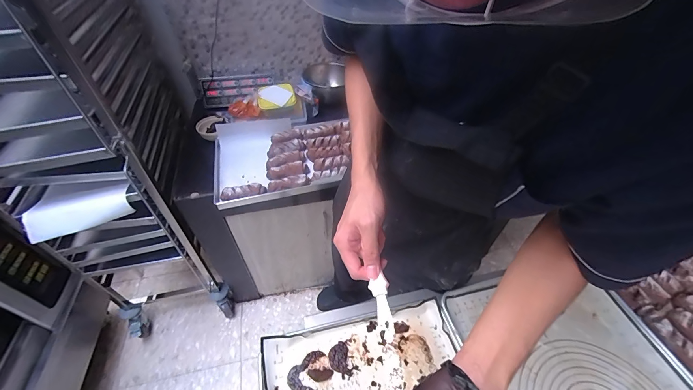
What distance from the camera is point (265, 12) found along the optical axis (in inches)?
42.42

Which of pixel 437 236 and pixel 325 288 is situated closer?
pixel 437 236

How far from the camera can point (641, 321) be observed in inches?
24.94

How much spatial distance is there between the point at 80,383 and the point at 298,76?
1.381 meters

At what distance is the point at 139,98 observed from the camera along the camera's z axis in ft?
2.784

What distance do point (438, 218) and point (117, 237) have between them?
0.911 m

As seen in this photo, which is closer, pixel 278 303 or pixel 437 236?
pixel 437 236

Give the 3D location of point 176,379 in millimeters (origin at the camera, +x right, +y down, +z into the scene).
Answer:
(-656, 710, 1136)

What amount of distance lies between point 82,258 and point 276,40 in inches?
38.75

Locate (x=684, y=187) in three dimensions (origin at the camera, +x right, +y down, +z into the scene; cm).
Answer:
(22.6, -0.5, 19.7)

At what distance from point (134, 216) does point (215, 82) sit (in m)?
0.578

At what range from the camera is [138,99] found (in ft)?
2.773

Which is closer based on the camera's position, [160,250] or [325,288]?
[160,250]

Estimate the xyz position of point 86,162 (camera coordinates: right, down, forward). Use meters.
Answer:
(-0.604, -0.075, 0.683)

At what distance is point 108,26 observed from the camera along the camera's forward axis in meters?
0.729

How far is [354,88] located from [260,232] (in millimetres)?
758

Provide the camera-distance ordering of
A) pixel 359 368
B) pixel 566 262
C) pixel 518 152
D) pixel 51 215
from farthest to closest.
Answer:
1. pixel 51 215
2. pixel 359 368
3. pixel 566 262
4. pixel 518 152

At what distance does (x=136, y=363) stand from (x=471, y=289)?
127.7cm

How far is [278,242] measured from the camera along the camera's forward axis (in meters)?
1.168

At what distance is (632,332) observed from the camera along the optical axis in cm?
62.8

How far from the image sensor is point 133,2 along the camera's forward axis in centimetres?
89.6

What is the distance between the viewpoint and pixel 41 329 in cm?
87.4

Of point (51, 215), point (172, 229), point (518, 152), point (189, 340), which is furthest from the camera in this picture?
point (189, 340)
